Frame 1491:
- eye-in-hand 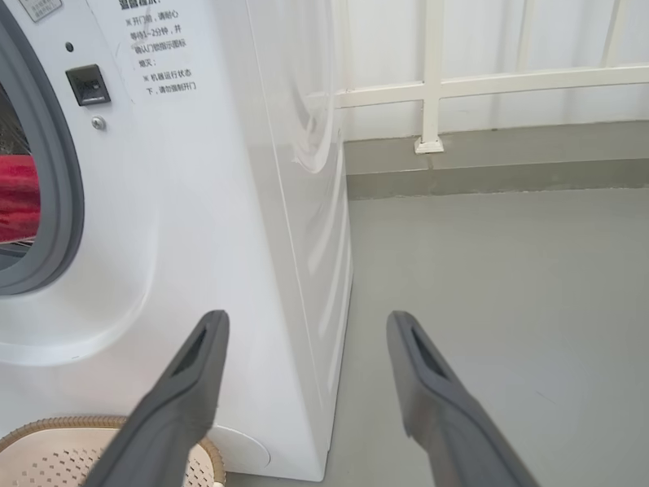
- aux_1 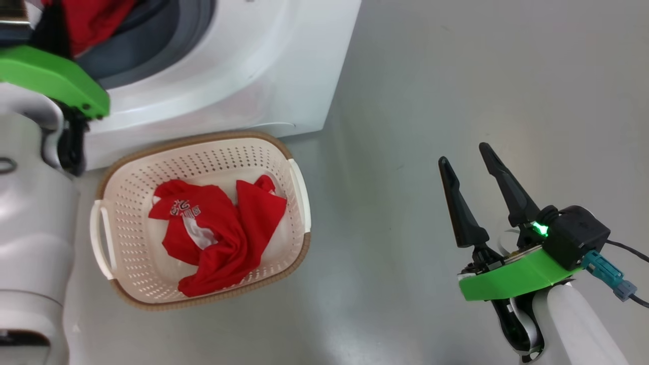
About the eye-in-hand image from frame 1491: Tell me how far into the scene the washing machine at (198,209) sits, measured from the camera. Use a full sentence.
From the lens, the washing machine at (198,209) is about 0.263 m away.
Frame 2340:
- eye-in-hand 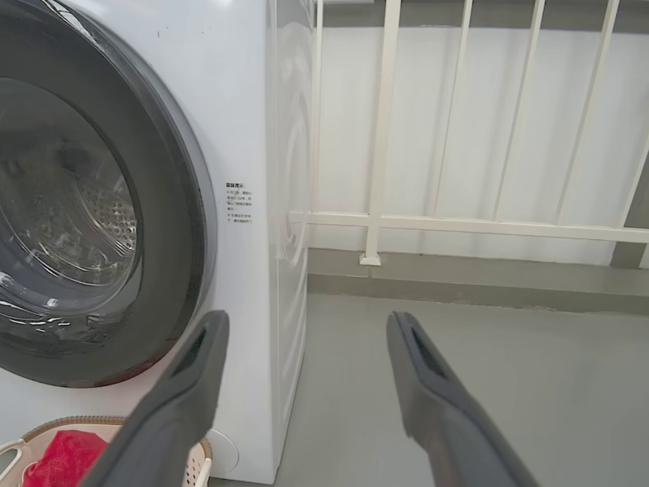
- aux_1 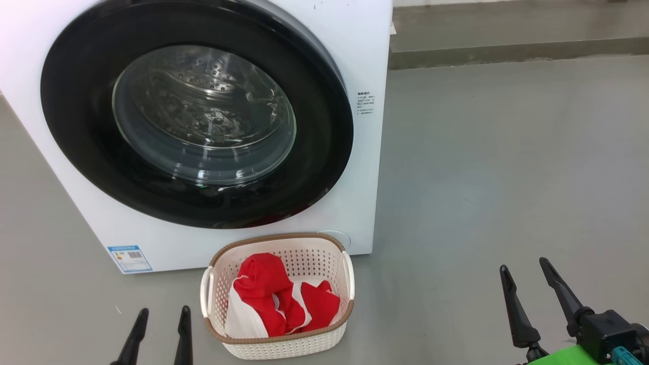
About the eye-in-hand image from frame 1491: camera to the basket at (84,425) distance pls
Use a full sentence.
The basket at (84,425) appears at a camera distance of 0.418 m.
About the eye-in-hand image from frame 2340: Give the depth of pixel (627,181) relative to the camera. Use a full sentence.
The scene depth at pixel (627,181) is 1.421 m.
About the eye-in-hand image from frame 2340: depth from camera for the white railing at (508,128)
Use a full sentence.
Relative to the camera, the white railing at (508,128) sits at a depth of 1.372 m.
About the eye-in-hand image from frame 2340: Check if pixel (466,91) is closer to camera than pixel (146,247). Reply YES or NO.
NO
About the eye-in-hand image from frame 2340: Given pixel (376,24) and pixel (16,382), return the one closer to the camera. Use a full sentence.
Of the two, pixel (376,24) and pixel (16,382), the one nearest the camera is pixel (16,382).
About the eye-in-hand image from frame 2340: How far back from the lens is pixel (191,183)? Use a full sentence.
From where the picture was taken, pixel (191,183) is about 0.417 m away.
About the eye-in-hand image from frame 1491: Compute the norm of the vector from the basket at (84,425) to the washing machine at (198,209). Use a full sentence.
The segment joining the basket at (84,425) and the washing machine at (198,209) has a length of 0.337 m.
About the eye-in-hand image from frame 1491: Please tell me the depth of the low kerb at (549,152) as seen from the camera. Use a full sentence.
From where the picture was taken, the low kerb at (549,152) is about 1.065 m away.
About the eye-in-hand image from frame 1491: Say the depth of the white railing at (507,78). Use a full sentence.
The white railing at (507,78) appears at a camera distance of 1.073 m.
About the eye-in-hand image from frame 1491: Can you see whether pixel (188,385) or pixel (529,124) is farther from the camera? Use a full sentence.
As for pixel (188,385) and pixel (529,124), the farther away is pixel (529,124).
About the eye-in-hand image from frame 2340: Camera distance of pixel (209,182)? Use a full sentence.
In camera coordinates, pixel (209,182) has a depth of 0.460 m.
